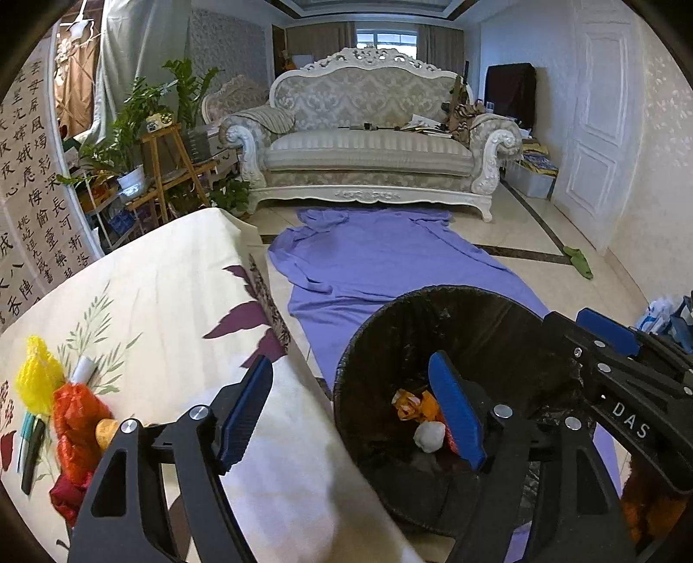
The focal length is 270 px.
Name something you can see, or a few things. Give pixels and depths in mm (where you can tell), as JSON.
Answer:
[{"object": "yellow net", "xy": [36, 372]}, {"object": "floral cloth", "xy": [172, 277], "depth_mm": 228}, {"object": "red-orange bag", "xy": [77, 420]}, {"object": "white tube", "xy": [85, 370]}]

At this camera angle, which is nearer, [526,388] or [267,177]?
[526,388]

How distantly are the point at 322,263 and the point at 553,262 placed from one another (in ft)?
4.499

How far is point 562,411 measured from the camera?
0.202m

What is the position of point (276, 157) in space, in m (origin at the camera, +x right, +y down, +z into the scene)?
(-0.444, -0.804, 1.417)

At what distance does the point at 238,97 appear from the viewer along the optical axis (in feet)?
8.472

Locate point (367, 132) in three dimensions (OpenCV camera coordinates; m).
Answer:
(0.103, -0.944, 1.383)

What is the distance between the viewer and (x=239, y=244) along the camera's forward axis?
276 millimetres

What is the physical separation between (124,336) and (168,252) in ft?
0.419

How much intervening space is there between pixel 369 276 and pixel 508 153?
1.184 metres

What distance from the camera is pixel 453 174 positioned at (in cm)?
138.4

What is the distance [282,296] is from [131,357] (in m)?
0.953

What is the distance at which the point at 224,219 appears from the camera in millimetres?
317

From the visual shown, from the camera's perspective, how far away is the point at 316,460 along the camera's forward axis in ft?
0.381

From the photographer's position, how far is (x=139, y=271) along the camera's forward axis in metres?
0.242

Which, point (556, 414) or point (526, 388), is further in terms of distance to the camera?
point (526, 388)

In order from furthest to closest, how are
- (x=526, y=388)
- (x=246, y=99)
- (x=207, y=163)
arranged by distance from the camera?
(x=246, y=99), (x=207, y=163), (x=526, y=388)

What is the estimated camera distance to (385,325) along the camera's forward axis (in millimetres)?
290
